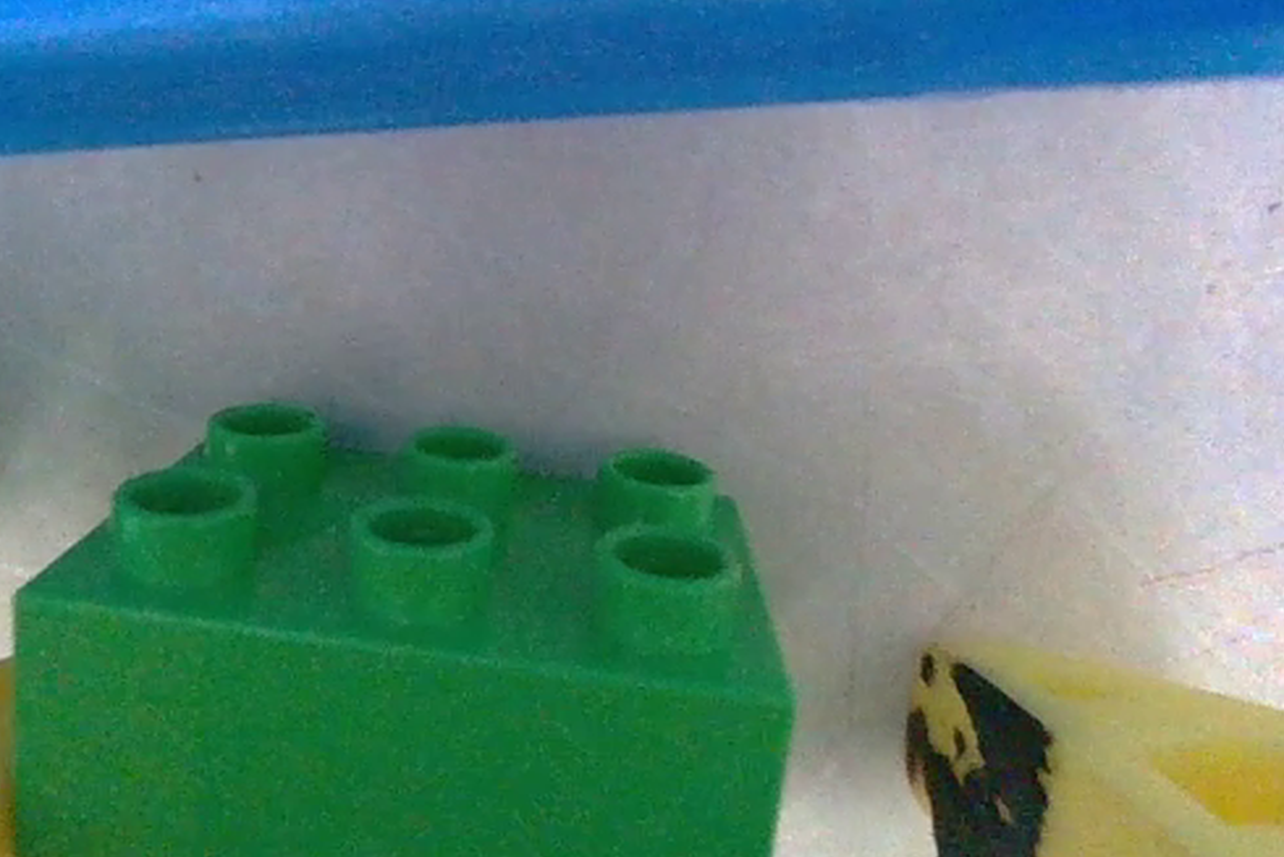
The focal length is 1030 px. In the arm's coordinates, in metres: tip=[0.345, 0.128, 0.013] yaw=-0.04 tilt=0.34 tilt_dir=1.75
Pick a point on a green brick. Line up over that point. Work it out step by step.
Green brick: pixel (410, 672)
Going straight down, the gripper lands at: (544, 682)
Gap right in the image ≈ -0.006 m
Gap up in the image ≈ 0.017 m
Image right, in the arm's axes = (cos(yaw), sin(yaw)) = (cos(-0.04), sin(-0.04)) = (0.999, -0.040)
Image up, in the arm's axes = (-sin(yaw), cos(yaw)) = (0.040, 0.999)
Move = gap right * image right + gap up * image up = -0.006 * (0.999, -0.040) + 0.017 * (0.040, 0.999) = (-0.005, 0.017) m
Target = tip + move = (0.345, 0.128) + (-0.005, 0.017) = (0.340, 0.145) m
Distance to move = sqrt((-0.005)^2 + 0.017^2) = 0.018 m
Lined up before the move (within 0.02 m)? 0.018 < 0.02, so yes
